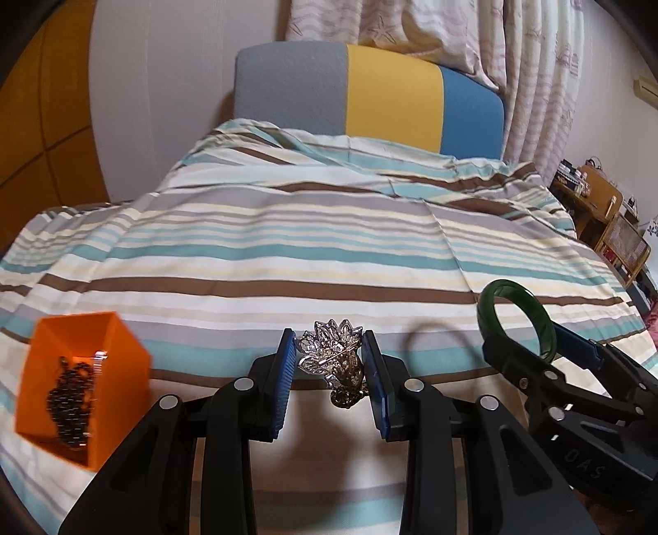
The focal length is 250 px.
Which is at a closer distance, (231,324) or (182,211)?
(231,324)

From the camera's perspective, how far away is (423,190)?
42.6cm

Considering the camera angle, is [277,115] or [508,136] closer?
[277,115]

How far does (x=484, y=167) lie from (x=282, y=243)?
0.966 m

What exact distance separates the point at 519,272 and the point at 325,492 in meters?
0.344

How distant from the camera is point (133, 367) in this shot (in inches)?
4.66

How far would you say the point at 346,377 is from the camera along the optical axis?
11.2 cm

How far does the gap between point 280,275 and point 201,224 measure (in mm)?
129

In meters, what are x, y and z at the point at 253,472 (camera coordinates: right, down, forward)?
(-0.043, 0.112, 0.108)

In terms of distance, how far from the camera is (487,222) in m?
0.361

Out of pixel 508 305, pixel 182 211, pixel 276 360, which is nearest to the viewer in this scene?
pixel 276 360

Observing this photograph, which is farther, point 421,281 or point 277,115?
point 277,115

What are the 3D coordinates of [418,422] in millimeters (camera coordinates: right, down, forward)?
(26, 43, 62)

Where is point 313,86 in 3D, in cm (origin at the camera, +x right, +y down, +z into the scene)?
(-5.1, -61.4, 65.6)

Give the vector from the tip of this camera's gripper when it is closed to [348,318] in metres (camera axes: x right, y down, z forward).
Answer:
(0.016, 0.000, 0.072)

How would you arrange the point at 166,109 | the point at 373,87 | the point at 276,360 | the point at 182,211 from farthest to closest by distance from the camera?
the point at 166,109
the point at 373,87
the point at 182,211
the point at 276,360

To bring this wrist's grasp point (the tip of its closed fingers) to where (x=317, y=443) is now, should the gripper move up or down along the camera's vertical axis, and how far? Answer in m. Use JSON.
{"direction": "down", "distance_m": 0.064}

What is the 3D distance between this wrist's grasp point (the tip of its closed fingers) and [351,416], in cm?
5.6

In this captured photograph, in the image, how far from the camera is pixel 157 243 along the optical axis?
0.777 feet

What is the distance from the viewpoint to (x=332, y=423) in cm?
13.6

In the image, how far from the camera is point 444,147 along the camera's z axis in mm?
817

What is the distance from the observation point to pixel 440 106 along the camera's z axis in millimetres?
729

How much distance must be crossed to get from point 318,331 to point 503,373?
9.9 cm

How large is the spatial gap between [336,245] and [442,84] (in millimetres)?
914

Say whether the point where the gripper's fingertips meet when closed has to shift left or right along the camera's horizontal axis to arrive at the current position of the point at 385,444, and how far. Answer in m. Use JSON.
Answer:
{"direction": "right", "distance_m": 0.035}

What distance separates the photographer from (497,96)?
74.3 cm

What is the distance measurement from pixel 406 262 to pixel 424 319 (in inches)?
2.88
